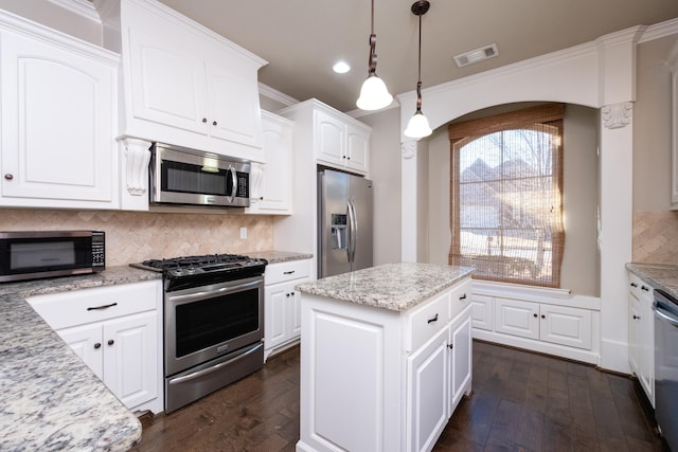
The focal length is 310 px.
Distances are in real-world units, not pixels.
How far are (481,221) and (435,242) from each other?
1.93 feet

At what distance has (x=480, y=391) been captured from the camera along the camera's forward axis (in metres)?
2.32

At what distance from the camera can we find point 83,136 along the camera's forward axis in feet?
6.34

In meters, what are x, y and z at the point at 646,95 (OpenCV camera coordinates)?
(2.51, -1.06, 2.53)

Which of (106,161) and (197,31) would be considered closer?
(106,161)

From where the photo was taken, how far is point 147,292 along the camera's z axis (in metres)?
1.97

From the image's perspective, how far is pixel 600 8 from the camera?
2.23 meters

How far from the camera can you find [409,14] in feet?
7.43

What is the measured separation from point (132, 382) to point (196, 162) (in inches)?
60.9

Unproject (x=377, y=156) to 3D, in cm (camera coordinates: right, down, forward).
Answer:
(51, -92, 407)

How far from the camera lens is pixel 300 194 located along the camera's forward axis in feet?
10.9

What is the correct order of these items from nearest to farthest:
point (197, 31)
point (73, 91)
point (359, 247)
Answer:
1. point (73, 91)
2. point (197, 31)
3. point (359, 247)

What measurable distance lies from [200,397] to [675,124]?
4.02 m

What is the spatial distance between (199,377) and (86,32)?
258cm

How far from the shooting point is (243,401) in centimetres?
217

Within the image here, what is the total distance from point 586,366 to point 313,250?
106 inches

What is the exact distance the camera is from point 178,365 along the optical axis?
2.08 m

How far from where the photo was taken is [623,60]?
2.54 metres

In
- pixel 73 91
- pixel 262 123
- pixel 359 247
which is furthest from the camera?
pixel 359 247

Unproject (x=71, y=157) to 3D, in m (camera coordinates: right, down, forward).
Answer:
(-1.63, -0.42, 1.89)

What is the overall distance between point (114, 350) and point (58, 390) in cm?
153

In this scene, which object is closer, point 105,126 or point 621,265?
point 105,126

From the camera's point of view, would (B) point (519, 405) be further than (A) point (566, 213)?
No
